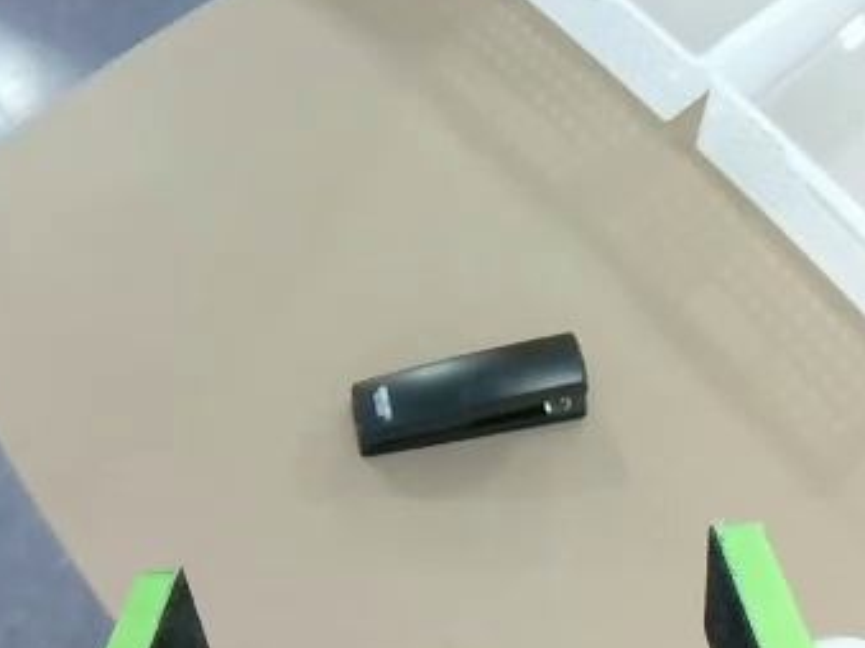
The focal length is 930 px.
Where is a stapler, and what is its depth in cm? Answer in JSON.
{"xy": [473, 391], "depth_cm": 43.8}
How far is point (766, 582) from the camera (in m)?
0.112
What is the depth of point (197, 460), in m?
0.472
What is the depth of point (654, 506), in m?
0.458
